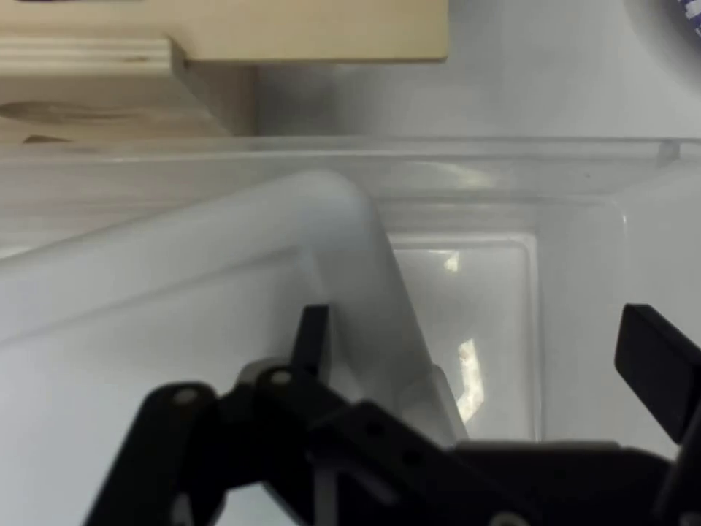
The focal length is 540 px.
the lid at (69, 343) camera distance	15.7 centimetres
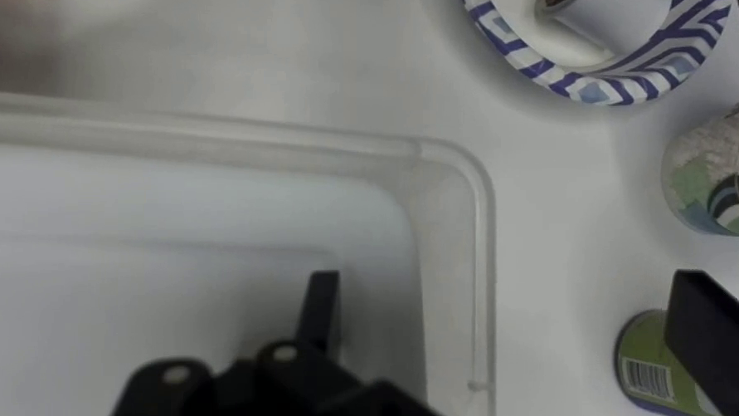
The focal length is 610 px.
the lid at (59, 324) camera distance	15.3 centimetres
